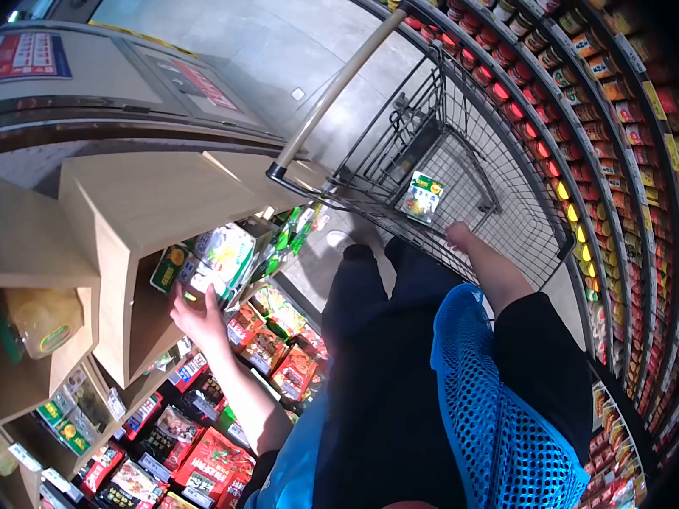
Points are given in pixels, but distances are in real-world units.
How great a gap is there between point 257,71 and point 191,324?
1432 millimetres

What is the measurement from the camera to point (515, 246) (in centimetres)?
79.9

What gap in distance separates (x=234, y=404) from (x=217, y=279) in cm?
23.0

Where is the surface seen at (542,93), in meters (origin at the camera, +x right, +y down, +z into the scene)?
(0.716, -0.557, 0.553)

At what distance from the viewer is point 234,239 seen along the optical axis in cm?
40.9

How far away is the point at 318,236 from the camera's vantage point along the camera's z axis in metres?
1.42

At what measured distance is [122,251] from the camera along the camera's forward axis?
16.6cm

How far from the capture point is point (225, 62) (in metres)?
1.22

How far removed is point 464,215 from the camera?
84.8cm

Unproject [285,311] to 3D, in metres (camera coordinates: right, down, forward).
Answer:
(-0.301, 0.318, 1.410)

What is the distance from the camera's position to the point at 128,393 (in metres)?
0.42

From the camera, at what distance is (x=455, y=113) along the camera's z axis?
3.441 ft

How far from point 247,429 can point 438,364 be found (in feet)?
1.12

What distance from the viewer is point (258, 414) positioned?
361mm

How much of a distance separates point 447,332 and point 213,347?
14.09 inches

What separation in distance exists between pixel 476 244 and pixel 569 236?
39.3 centimetres

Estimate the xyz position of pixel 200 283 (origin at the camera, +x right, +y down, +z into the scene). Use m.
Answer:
(-0.258, 0.054, 0.434)
